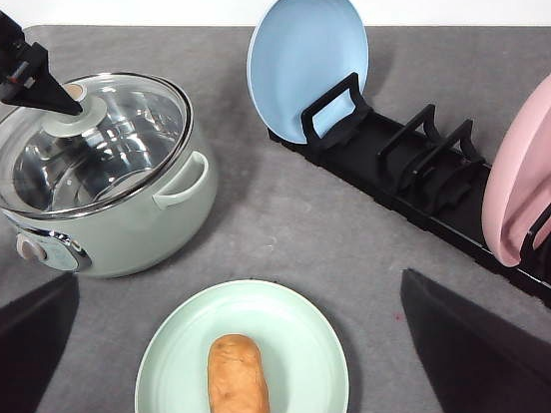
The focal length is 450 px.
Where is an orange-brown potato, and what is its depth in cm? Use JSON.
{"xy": [237, 387], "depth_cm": 38.9}
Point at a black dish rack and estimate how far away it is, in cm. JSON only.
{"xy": [427, 179], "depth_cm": 54.0}
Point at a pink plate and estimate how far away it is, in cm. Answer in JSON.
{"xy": [518, 153], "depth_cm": 34.8}
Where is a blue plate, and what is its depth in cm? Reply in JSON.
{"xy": [307, 44], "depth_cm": 60.0}
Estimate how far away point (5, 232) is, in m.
0.639
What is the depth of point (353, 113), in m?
0.630
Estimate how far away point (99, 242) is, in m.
0.475
